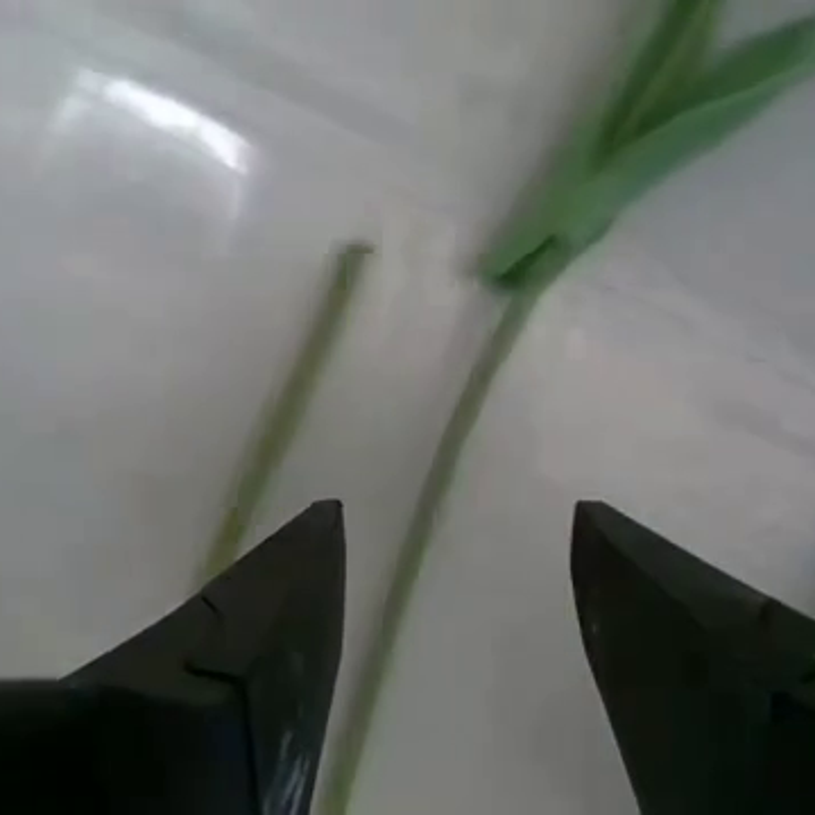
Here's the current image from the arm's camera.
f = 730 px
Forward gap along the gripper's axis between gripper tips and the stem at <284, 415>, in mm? 28mm
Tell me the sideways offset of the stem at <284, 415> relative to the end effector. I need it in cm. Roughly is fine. left by 3cm
